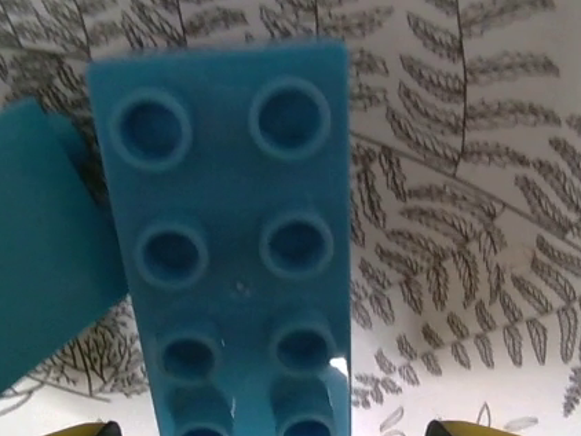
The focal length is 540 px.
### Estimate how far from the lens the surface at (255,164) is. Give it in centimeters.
6.8 cm

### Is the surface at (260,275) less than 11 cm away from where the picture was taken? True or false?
true

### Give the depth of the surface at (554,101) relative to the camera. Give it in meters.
0.088 m

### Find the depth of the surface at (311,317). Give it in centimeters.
7.6 cm

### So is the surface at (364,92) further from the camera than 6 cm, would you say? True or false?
true

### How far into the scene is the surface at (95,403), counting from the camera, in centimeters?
10.4 cm

